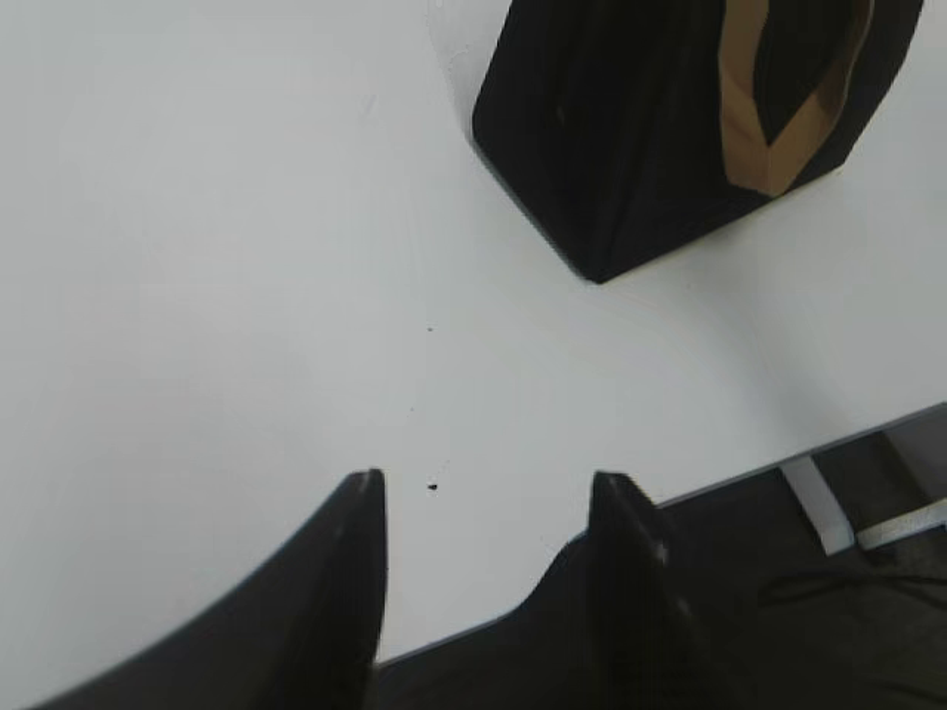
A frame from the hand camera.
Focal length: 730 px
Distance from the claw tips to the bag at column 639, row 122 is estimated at 310 millimetres.
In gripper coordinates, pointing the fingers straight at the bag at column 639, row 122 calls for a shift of 82 millimetres right and 41 millimetres up.
